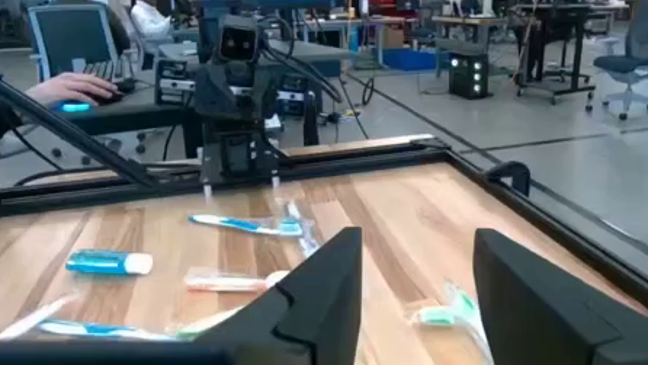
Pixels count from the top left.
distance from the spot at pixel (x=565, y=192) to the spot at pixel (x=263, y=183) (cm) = 246.3
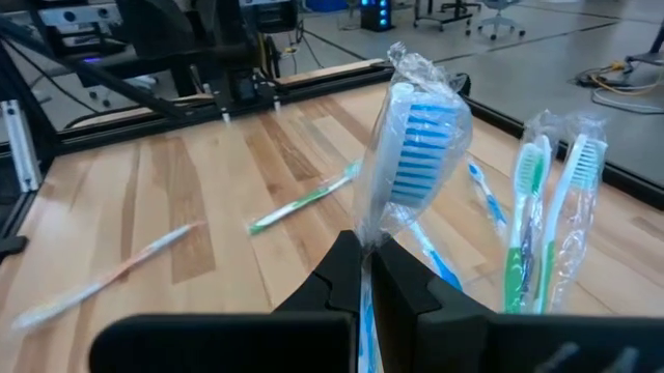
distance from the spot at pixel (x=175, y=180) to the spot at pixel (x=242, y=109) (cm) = 23.3
